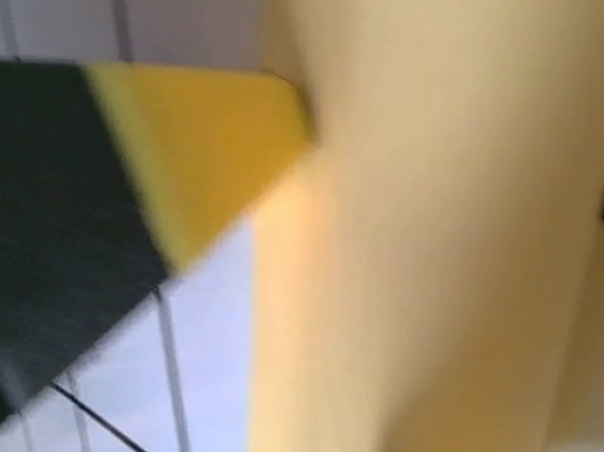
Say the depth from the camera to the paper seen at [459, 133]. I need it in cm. 10.2
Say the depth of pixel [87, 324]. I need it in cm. 10.9
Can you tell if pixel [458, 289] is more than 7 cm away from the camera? yes
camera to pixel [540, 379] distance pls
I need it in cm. 9.8
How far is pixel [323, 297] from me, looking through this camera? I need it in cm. 13.6
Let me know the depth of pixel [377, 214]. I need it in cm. 11.7
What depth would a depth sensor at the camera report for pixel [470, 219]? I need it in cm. 10.1
